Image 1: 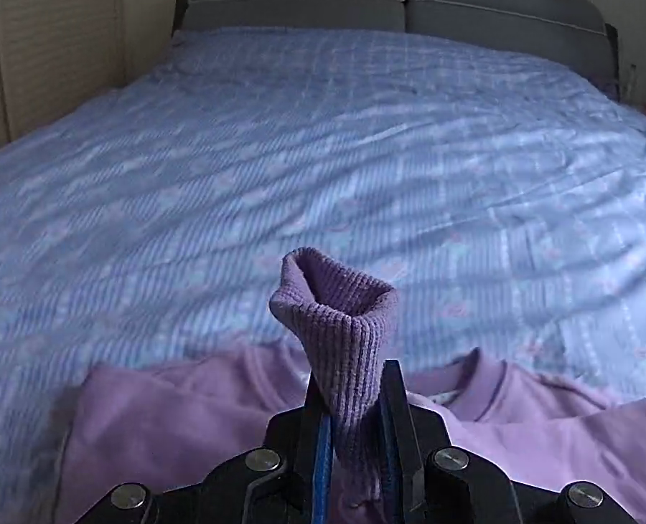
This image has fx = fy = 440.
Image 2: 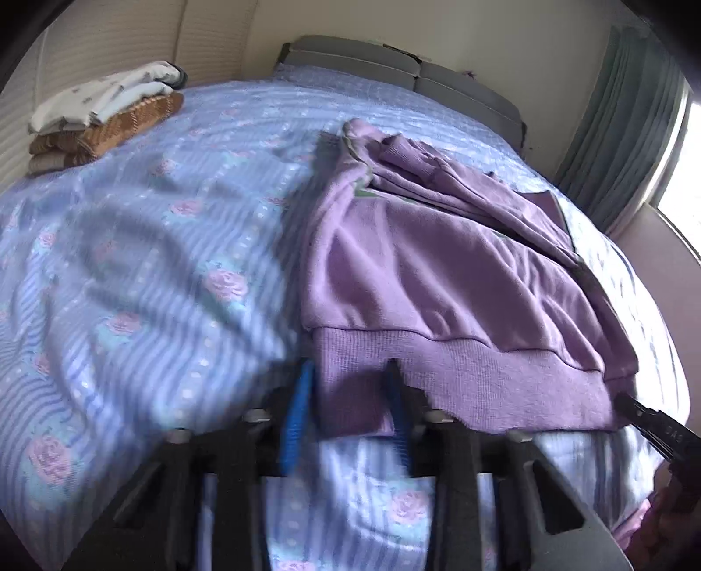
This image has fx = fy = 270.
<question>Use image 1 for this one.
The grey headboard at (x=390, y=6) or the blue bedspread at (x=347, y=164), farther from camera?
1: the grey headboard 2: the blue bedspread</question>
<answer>1: the grey headboard</answer>
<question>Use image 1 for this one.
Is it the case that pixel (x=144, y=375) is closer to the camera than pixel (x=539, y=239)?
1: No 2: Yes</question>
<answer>2: Yes</answer>
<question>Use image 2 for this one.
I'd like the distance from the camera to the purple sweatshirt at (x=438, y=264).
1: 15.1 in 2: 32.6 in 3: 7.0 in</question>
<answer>3: 7.0 in</answer>
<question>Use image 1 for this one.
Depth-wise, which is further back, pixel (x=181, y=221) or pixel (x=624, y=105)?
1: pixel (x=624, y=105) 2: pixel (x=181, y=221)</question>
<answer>1: pixel (x=624, y=105)</answer>
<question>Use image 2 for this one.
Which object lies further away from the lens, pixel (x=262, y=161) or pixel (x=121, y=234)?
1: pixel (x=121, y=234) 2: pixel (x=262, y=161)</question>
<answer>2: pixel (x=262, y=161)</answer>
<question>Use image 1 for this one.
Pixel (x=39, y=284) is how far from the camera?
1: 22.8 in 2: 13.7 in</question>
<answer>2: 13.7 in</answer>
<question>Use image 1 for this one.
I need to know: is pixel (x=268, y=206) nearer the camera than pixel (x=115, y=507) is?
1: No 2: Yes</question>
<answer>1: No</answer>
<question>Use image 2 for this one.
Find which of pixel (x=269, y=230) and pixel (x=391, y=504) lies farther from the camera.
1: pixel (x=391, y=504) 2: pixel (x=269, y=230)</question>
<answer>2: pixel (x=269, y=230)</answer>
